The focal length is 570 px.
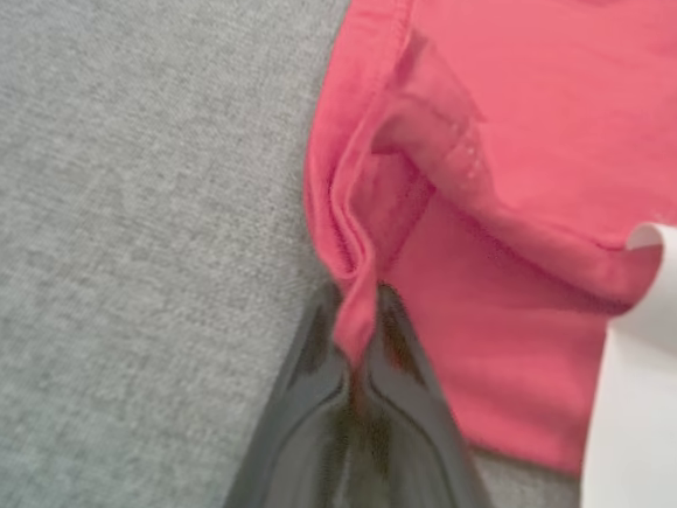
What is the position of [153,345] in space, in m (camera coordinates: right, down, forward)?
(-0.028, 0.014, 0.088)

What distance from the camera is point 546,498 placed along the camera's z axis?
3.62 inches

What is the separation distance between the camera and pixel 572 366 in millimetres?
99

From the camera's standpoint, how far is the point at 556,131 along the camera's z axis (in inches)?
5.90

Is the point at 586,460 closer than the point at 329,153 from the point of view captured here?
Yes

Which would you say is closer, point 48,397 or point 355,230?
point 48,397

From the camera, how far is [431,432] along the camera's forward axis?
7.1cm

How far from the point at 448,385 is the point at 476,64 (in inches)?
4.09

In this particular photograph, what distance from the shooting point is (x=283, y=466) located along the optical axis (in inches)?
2.61

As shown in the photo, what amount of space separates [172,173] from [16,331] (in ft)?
0.130

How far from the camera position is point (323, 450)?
0.070m

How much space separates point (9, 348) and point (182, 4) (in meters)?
0.099

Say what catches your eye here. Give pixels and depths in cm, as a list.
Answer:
- white label (675, 392): 9.6 cm

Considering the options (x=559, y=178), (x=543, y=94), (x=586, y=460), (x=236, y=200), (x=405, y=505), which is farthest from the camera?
(x=543, y=94)

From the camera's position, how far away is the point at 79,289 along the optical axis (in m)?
0.091

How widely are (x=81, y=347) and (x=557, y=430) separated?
0.077 metres

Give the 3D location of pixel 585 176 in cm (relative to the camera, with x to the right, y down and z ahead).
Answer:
(6.0, -1.9, 13.8)

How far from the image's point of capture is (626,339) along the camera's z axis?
0.329ft
